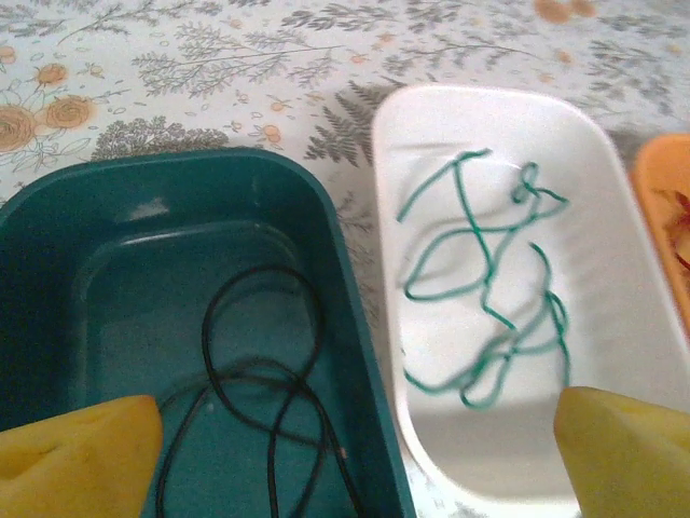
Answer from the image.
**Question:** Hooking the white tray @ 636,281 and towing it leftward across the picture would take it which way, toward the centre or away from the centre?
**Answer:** toward the centre

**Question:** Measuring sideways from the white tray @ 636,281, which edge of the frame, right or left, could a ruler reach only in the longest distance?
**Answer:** left

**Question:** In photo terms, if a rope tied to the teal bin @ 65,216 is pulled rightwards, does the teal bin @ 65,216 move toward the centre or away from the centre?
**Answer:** toward the centre

